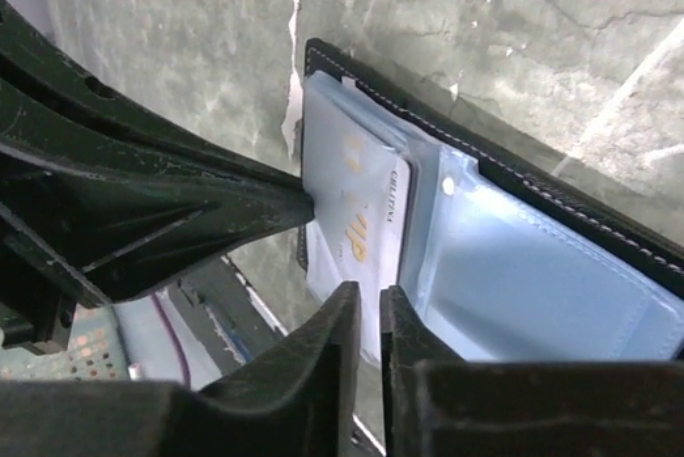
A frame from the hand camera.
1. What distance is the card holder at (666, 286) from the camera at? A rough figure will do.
From the lens, the card holder at (666, 286) is about 104 mm away.
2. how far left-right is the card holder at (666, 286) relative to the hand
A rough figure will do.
Lining my fingers up with the card holder at (666, 286) takes a sideways move of 59 mm to the right.
